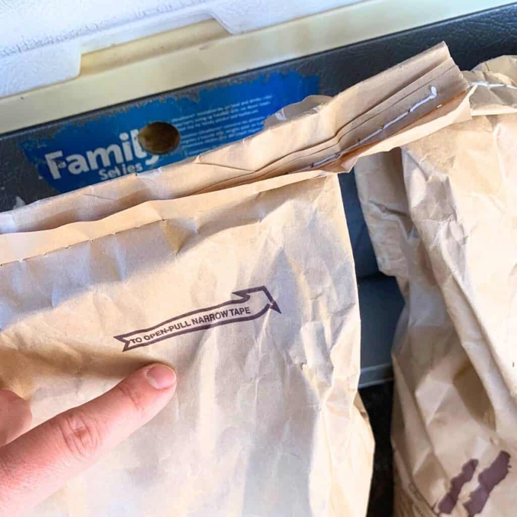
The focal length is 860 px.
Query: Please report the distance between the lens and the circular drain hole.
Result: 0.574 m.
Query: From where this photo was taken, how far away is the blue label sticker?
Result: 0.544 m.
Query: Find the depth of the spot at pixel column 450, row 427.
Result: 0.574 m.
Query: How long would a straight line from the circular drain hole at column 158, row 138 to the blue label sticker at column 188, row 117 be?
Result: 0.038 m.
